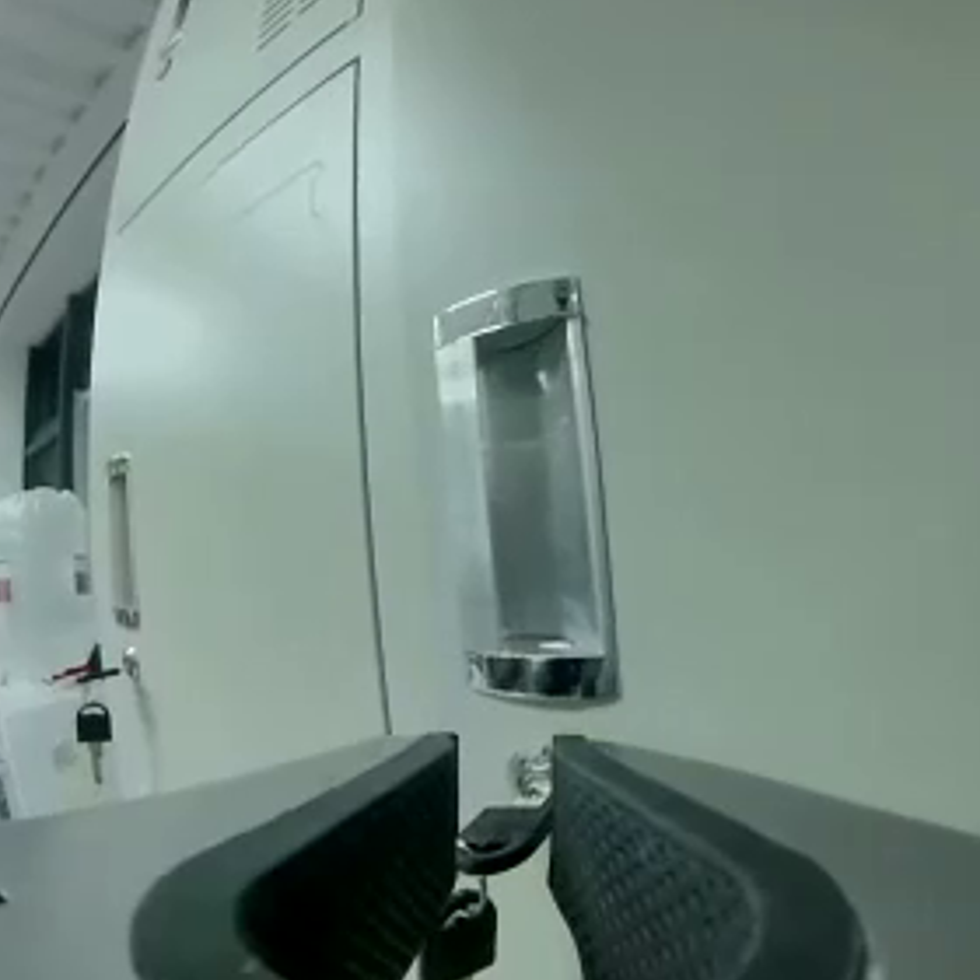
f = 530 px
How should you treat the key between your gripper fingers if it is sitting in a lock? Hold it gently and turn it without bending it sideways, so it doesn't snap in the lock.
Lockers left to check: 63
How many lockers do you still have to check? I still have 63 lockers to check.
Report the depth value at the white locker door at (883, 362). about 9.9 cm
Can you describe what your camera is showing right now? My two dark gripper fingers are around a black-headed key below a shiny recessed handle on a pale metal cabinet, with another cabinet door and a hanging key to the left.
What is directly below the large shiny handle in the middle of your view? A lock with a key
